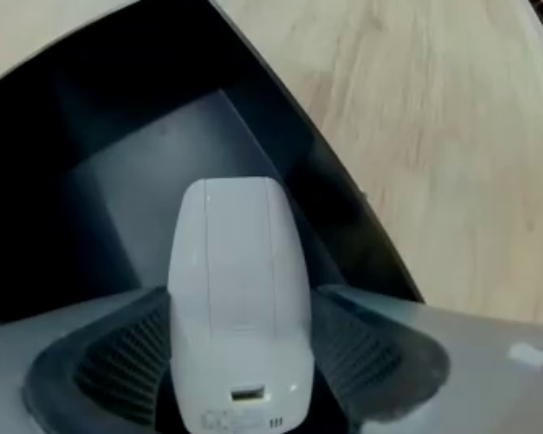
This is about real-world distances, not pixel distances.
Pixel (312, 96) is how far from pixel (438, 21)? -> 161mm.
How far from the camera would you say pixel (281, 357) is? -> 81mm.
Estimate depth: pixel (438, 21). -> 156mm.
Which one's nearer, pixel (386, 199) or pixel (222, 324)? -> Pixel (222, 324).
Is pixel (360, 178) at less than 200mm from the camera? Return a boolean. -> True
Straight-line distance, pixel (360, 178) to pixel (464, 119)? -> 102mm.
What's the camera depth reading for pixel (464, 119)? -> 147mm.
How far does the camera sit from pixel (312, 96)? -> 132mm.
